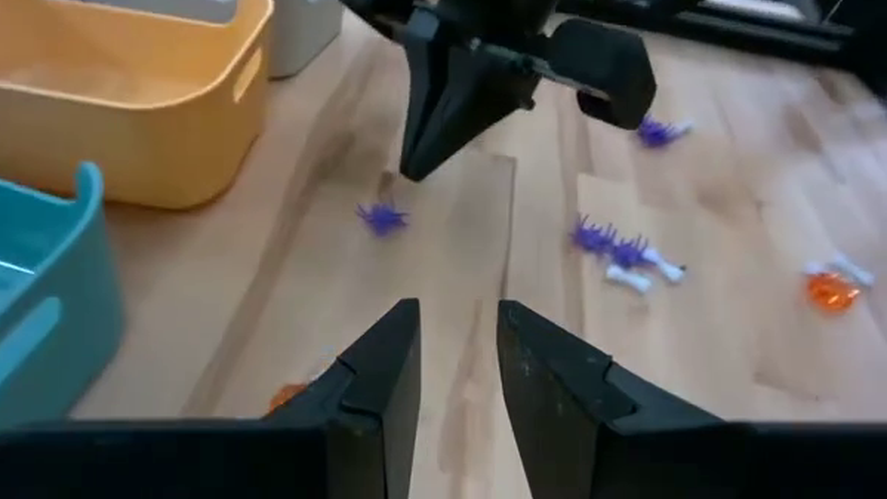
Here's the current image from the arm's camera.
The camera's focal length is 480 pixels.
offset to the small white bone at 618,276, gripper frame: 106 millimeters to the right, 61 millimeters down, 157 millimeters forward
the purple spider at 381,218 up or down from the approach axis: down
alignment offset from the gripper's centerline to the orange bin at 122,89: 216 millimeters to the left, 39 millimeters up
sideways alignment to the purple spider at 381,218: 32 millimeters to the left
